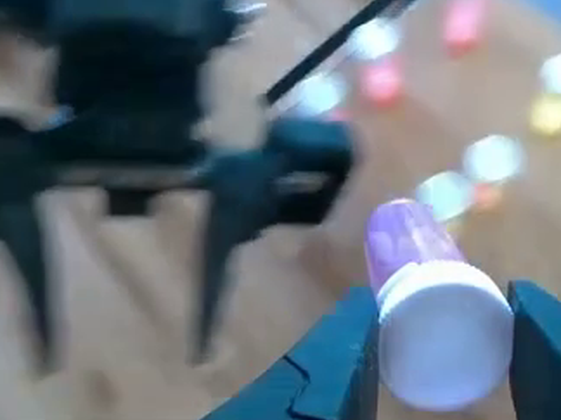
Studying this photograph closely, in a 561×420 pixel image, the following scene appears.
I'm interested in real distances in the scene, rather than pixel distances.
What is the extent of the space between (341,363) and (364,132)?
0.327 metres

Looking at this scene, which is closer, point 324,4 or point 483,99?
point 483,99

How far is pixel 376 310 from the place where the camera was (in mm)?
91

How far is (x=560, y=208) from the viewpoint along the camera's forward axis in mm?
337

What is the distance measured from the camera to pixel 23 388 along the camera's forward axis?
0.541 metres

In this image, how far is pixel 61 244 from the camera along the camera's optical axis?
58.5cm

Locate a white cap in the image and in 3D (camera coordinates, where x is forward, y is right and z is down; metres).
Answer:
[433,315], at (0.095, 0.027, 0.018)

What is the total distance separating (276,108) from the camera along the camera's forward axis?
1.242ft

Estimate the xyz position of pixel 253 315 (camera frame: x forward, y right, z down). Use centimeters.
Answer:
(51.4, -2.1, 9.4)

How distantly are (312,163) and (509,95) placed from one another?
20.8 cm

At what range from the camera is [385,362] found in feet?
0.323

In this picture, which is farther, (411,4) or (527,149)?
(411,4)

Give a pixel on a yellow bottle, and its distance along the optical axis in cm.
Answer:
(551, 90), 31.2 cm

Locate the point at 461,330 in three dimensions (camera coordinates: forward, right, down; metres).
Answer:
(0.095, 0.032, 0.021)

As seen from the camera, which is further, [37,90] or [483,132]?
[37,90]

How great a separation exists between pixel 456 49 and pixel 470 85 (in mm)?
32

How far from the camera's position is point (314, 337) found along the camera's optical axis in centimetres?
8.0

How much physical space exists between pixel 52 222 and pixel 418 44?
396 mm

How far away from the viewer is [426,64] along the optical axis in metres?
0.395
